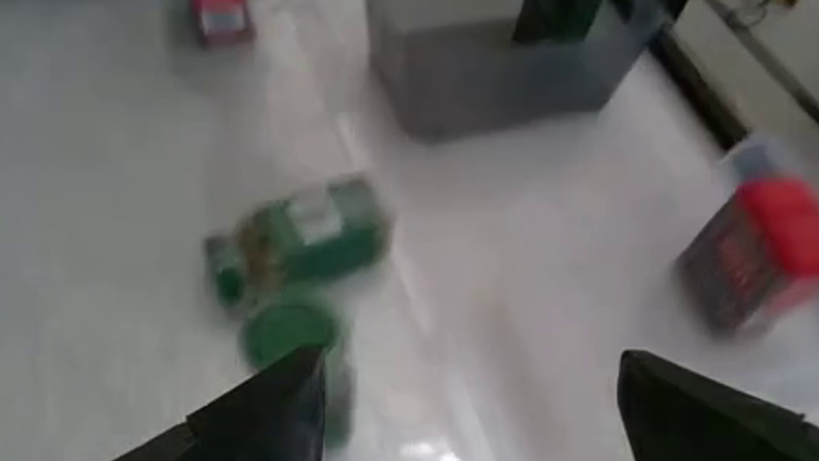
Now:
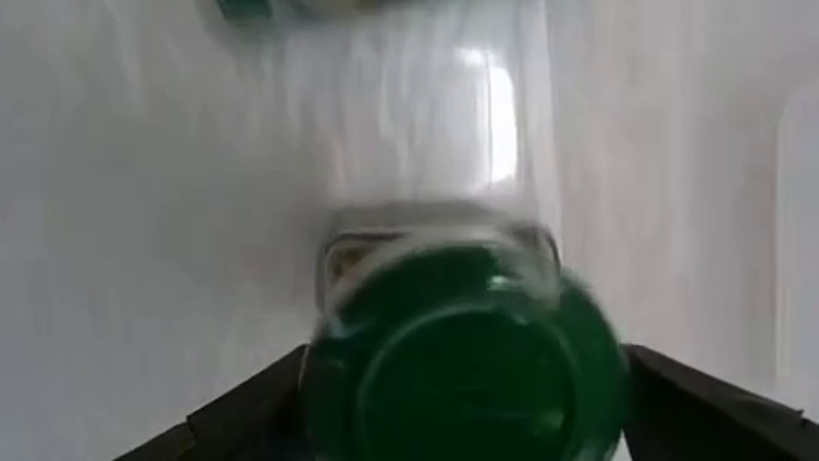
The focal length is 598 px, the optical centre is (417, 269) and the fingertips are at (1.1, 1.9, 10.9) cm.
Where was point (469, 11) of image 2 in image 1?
[331, 291]
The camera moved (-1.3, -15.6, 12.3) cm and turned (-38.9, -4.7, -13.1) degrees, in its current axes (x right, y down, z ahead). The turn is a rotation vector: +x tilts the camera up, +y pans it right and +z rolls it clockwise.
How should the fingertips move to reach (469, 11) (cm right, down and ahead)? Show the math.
Same point in image 1: (331, 291)
Lens distortion: small
With the camera's turn undone = (331, 291) rotated by (38.9, 4.7, 13.1) degrees = (419, -194)
Shift in y = -194 - 11 = -205 px
Pixels from centre = -194 - 269 = -463 px
Depth = (focal length * move down - pixels from centre * move ahead) / shift = (598 * (-15.6) - (-463) * 12.3) / (-205) = (-9328.8 - (-5694.9)) / (-205) = -3633.9 / (-205) = 17.7 cm
Right of the camera = (x - centre x) * depth / focal length = (469 - 417) * 17.7 / 598 = 1.5 cm
Down from the camera = (y - centre y) * depth / focal length = (11 - 269) * 17.7 / 598 = -7.6 cm
Offset = (right, down, depth) - fingertips = (1.5, -7.6, 17.7) - (1.1, 1.9, 10.9) = (0.4, -9.5, 6.8) cm
Would the fingertips close on that exact spot? no
